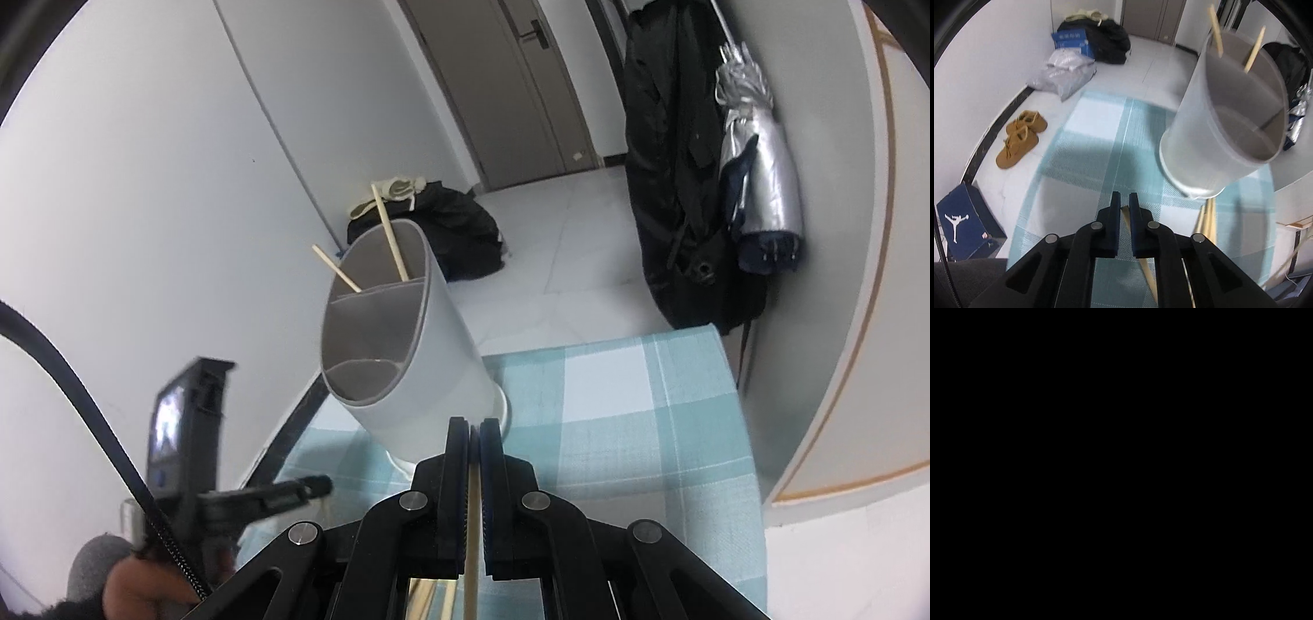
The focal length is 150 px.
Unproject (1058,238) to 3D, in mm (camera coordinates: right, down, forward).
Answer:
(-35, 42, 66)

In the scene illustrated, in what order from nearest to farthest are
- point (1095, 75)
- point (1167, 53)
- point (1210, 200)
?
point (1210, 200)
point (1095, 75)
point (1167, 53)

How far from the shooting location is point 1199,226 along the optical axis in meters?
0.152

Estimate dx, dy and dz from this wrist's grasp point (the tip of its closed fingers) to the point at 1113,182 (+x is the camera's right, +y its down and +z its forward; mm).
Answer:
(-11, -11, 38)

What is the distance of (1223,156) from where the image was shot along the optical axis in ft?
0.301

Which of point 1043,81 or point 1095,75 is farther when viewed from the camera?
point 1095,75

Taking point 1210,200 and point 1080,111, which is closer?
point 1210,200

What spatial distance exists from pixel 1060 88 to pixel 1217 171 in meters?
0.860

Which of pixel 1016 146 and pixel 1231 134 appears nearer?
pixel 1231 134

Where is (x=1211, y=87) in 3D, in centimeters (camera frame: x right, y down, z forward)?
(6.8, -5.7, 8.6)

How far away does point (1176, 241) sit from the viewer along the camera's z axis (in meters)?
0.063

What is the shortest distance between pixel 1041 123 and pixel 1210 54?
2.483 ft

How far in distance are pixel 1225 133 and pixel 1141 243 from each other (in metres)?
0.089

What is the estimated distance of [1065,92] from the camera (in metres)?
0.739

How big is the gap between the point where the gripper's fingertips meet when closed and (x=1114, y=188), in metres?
0.036

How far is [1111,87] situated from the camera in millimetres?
889

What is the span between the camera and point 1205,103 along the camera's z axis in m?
0.084

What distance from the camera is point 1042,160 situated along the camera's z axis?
167mm

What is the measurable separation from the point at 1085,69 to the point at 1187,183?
97.8 cm

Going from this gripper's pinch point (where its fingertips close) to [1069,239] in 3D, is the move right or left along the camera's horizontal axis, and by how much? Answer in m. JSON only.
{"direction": "left", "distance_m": 0.030}

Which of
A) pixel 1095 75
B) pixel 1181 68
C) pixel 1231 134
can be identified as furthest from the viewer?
pixel 1181 68

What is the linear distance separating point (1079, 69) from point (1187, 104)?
3.055ft

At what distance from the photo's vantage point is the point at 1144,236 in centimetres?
7.1

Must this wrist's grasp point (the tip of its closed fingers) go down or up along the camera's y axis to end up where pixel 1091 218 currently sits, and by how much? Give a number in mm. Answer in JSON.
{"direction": "down", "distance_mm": 27}

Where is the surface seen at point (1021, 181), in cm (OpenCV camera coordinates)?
(-46.7, 9.2, 54.8)

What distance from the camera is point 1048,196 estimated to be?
149 mm

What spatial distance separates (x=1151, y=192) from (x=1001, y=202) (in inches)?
27.46
